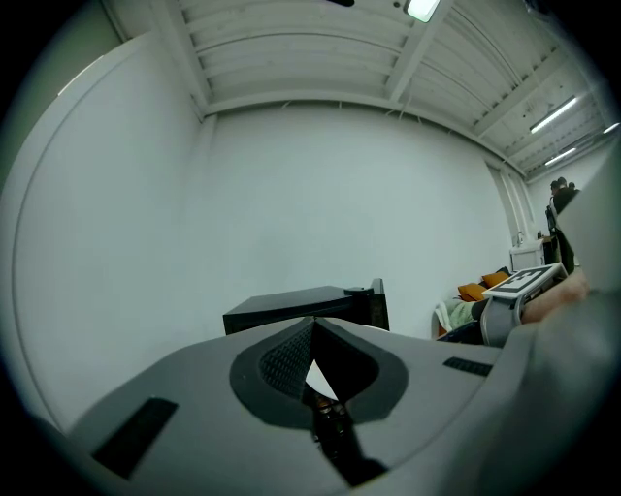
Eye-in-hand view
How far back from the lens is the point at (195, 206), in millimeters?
878 mm

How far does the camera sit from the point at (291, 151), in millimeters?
1010 mm

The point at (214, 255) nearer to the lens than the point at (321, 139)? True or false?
True

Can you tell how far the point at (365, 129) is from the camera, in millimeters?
1125 mm

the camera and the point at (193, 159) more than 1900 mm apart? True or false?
False

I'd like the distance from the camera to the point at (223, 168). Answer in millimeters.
945 mm

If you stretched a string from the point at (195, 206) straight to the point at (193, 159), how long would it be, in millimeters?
475 mm

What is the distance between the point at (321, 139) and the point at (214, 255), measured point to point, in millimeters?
1203 mm

